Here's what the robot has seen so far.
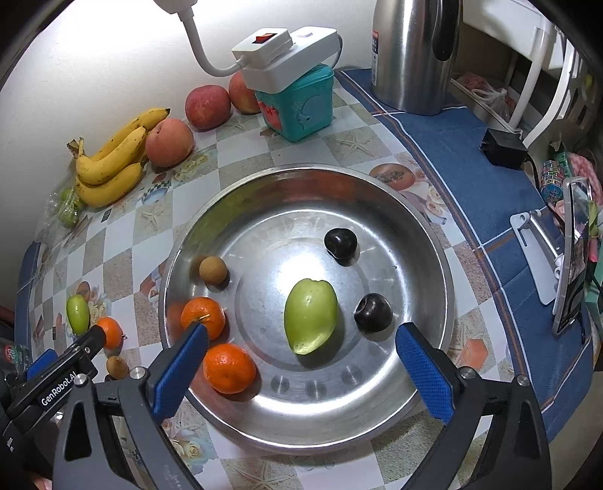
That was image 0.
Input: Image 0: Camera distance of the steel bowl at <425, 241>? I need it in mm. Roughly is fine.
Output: The steel bowl at <425, 241> sits about 162 mm away.
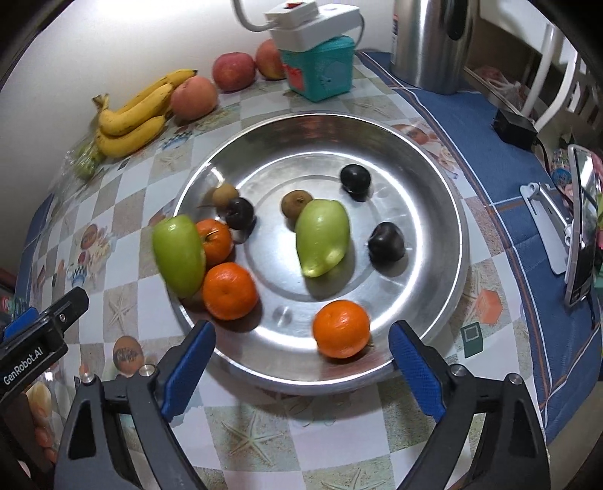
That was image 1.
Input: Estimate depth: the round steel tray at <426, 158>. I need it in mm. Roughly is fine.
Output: Roughly 159 mm from the viewpoint.
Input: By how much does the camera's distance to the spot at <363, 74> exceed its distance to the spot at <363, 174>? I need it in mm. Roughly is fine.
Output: By about 96 mm.
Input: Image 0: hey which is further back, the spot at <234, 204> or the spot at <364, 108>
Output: The spot at <364, 108>, by depth.
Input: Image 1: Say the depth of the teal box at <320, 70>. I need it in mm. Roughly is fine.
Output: It's 204 mm away.
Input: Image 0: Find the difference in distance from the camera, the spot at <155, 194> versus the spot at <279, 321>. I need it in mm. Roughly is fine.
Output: 76 mm.
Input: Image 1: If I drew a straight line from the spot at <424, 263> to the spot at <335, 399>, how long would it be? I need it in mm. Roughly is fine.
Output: ~119 mm
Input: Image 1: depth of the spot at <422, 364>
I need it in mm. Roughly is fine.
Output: Depth: 74 mm.
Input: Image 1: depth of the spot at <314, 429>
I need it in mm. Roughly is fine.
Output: Roughly 132 mm from the viewpoint.
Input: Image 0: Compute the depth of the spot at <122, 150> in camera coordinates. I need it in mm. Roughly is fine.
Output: It's roughly 235 mm from the lens.
